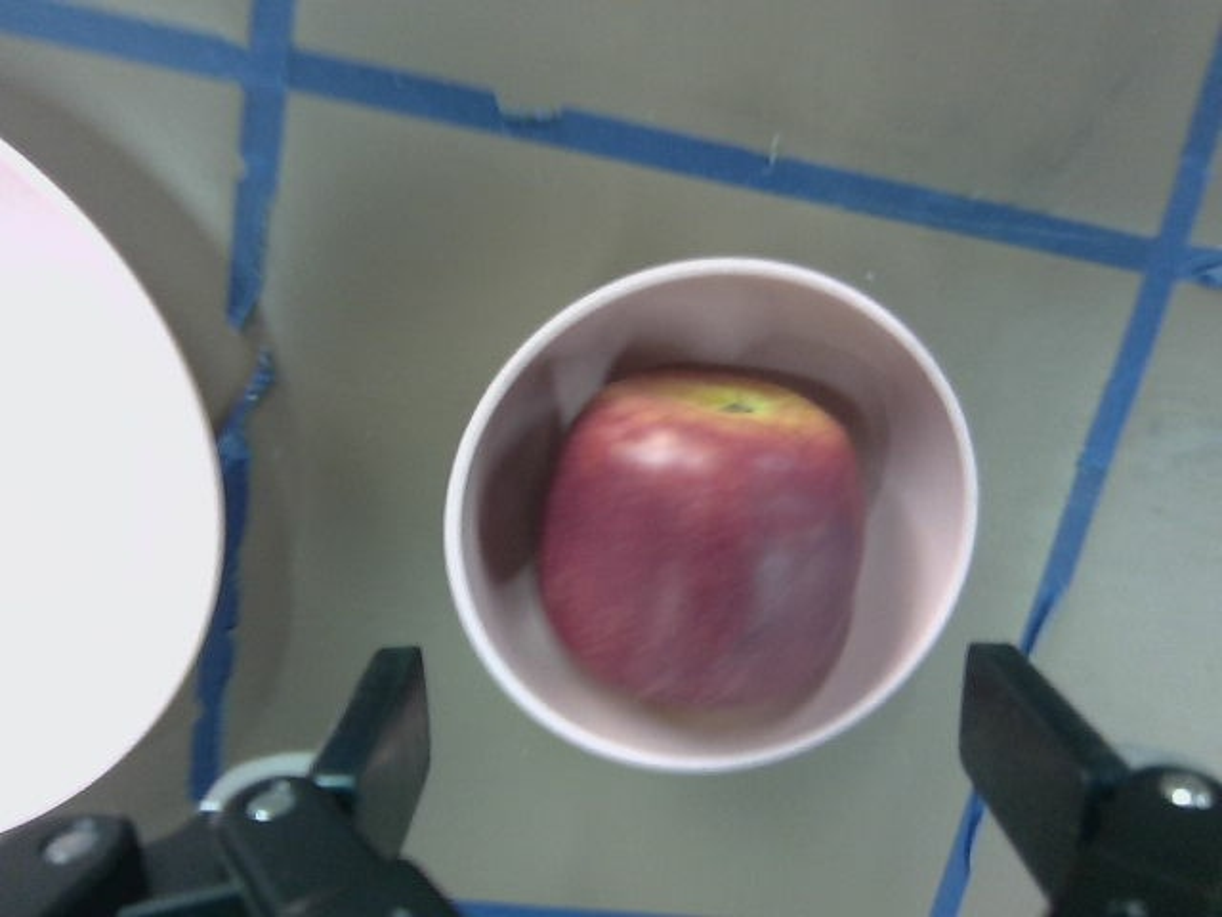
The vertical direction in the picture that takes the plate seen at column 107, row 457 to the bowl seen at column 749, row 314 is up.
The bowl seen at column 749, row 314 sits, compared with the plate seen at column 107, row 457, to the right in the photo.
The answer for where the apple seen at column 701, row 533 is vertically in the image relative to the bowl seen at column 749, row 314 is down.
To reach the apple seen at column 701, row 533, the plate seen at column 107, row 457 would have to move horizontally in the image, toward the right.
